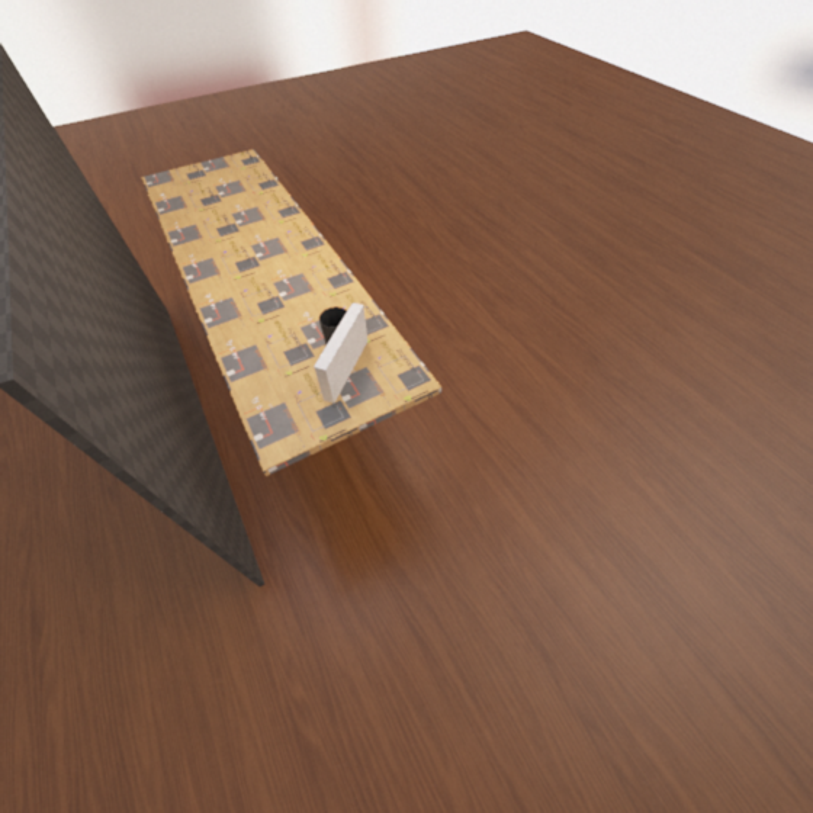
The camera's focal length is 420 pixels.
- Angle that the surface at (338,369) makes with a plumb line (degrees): 0
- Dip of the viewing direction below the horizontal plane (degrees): 55
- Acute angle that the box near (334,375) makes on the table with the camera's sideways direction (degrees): 71
